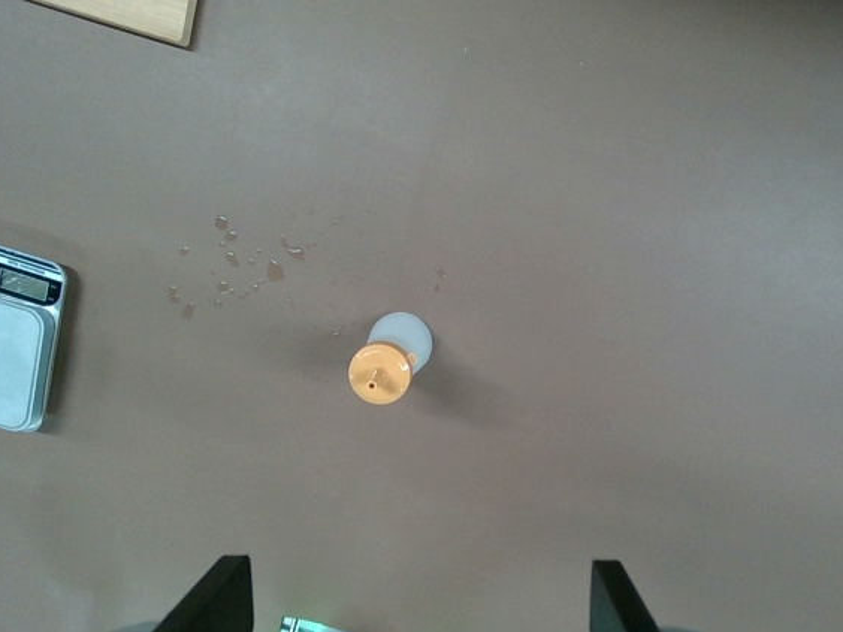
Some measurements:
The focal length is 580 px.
[request] Distance and direction, both horizontal and vertical, from the gripper's aim to the sauce near (386,363)?
[reply] 5 cm left and 2 cm up
[request] In the approach direction, what's the distance between the fingertips and the sauce near (386,363)?
[reply] 33 cm
